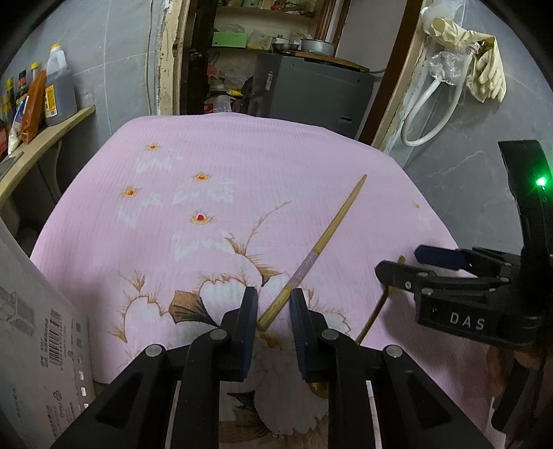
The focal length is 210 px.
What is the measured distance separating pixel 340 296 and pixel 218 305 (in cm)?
7.9

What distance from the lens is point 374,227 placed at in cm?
18.9

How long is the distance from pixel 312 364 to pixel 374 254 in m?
0.13

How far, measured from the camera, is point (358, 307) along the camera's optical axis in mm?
132

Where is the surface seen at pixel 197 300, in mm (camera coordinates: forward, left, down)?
(115, 44, 35)

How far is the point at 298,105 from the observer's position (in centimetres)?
79.9

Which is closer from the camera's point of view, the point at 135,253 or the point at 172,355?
the point at 172,355

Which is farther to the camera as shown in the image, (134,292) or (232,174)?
(232,174)

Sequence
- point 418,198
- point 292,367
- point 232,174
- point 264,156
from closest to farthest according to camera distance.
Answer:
1. point 292,367
2. point 232,174
3. point 264,156
4. point 418,198

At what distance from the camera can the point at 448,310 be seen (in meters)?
0.07

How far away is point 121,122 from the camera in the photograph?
414mm

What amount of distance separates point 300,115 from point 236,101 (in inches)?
27.75

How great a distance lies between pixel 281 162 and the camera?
0.700 feet

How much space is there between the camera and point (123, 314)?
98 millimetres

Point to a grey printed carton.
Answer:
(41, 331)

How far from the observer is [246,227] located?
154mm

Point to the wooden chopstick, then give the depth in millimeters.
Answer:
(325, 242), 162 millimeters

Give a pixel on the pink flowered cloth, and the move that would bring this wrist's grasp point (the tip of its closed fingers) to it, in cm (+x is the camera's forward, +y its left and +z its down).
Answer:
(214, 162), offset (5.9, 5.6, -10.9)

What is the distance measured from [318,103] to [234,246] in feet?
3.10

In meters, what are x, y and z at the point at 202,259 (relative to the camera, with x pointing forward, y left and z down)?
(0.132, 0.046, 0.012)
